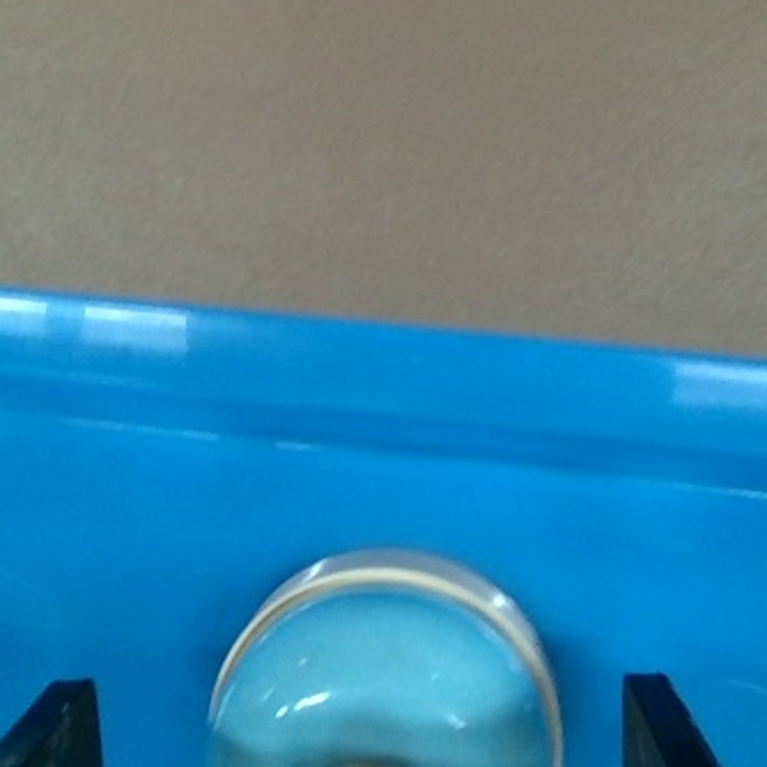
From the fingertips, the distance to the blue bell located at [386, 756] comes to 2.9 centimeters.
